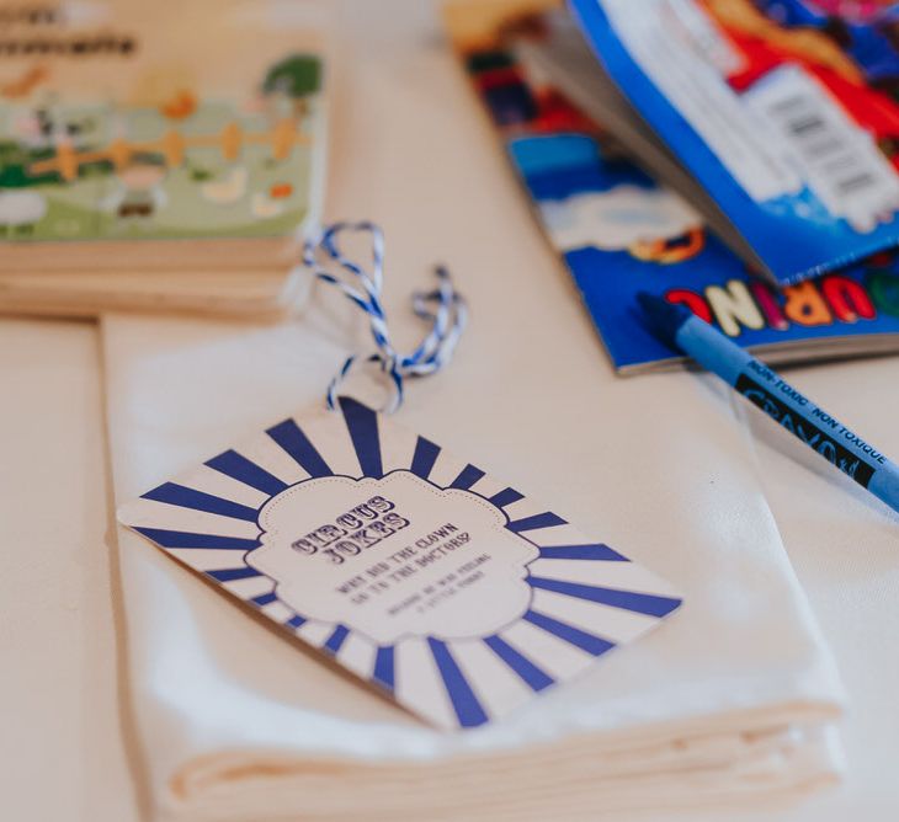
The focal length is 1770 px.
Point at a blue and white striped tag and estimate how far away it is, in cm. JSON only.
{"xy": [404, 565], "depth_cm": 28.5}
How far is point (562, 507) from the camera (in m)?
0.30
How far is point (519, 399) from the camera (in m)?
0.33
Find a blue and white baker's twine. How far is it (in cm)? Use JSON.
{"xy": [370, 300], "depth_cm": 34.7}
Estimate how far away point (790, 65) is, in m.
0.40
